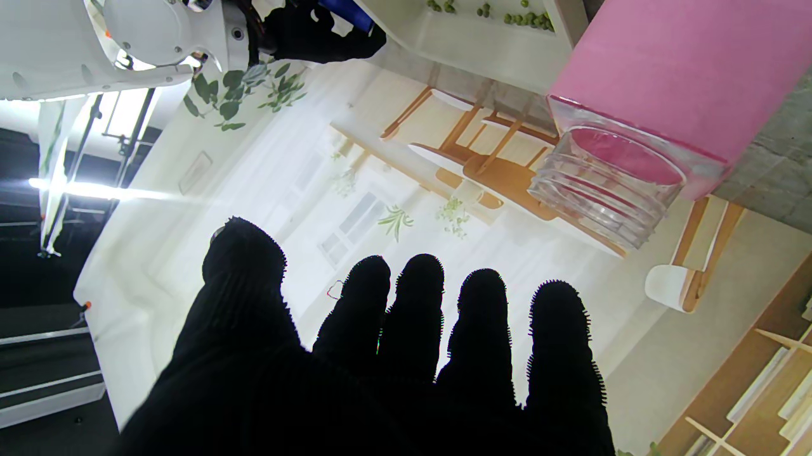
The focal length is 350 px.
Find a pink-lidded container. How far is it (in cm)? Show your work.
Pixel: (683, 70)
Edge pixels: (581, 39), (746, 146)
Span in pixels = √((746 - 581)² + (146 - 39)²) = 197 px
True span ≈ 5.7 cm
Depth = focal length · true span / span in pixels = 350 · 5.7 / 197 = 10.1 cm
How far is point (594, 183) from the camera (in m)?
0.118
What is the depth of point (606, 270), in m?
0.417
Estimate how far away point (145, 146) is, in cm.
114.9
